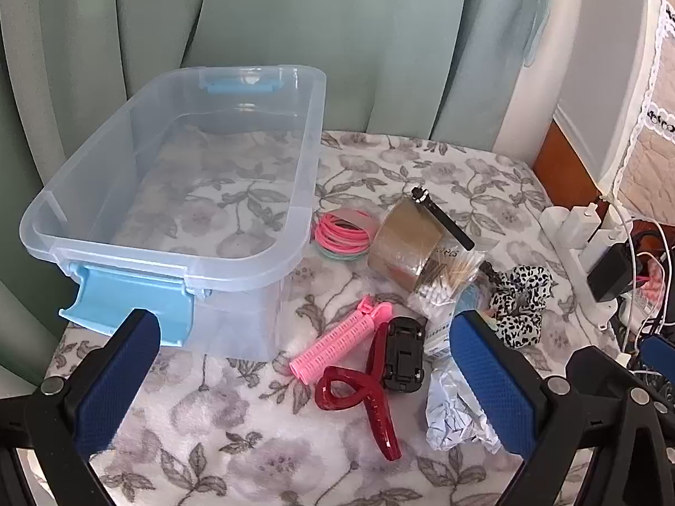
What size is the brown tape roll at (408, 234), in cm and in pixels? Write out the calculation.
True size ~ 7.3 cm
Edges: (385, 276), (425, 211)
Size in pixels = sqrt((425 - 385)**2 + (276 - 211)**2) = 76 px
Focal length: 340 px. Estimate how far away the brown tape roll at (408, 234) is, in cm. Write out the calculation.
Distance = focal length * true size / size in pixels = 340 * 7.3 / 76 = 32.7 cm
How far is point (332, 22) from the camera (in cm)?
41.1
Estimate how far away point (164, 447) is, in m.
0.221
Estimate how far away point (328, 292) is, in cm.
34.4
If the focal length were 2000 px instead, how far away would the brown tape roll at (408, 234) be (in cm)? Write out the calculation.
Distance = focal length * true size / size in pixels = 2000 * 7.3 / 76 = 192.1 cm
